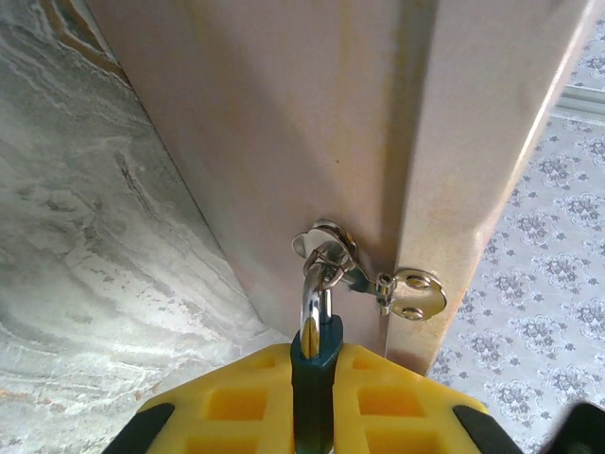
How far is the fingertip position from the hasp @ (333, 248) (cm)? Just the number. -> 3
